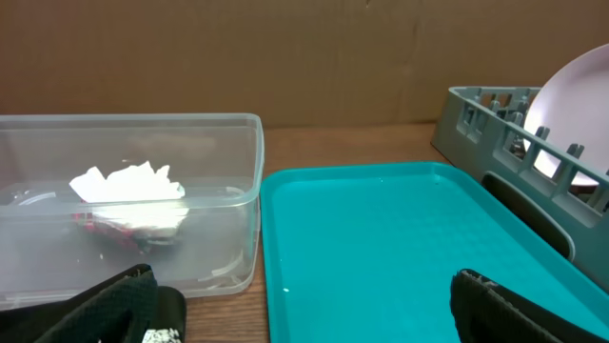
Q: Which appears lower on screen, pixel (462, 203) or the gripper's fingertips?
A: In the camera image, the gripper's fingertips appear lower than pixel (462, 203).
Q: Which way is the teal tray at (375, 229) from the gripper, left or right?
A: Pretty sure it's right.
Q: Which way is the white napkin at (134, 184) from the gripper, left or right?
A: Pretty sure it's left.
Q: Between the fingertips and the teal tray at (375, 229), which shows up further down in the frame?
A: The fingertips are further down in the frame.
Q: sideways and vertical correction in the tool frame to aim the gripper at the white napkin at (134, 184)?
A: It's 18.2 centimetres to the left and 8.3 centimetres down in the gripper's frame.
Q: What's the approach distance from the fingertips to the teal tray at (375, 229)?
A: Something like 22.6 centimetres.
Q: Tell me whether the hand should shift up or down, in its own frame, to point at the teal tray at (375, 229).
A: To aim directly at the teal tray at (375, 229), the end effector must shift, in its own frame, down.
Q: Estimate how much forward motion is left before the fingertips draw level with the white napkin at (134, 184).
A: 21.6 centimetres from the fingertips.
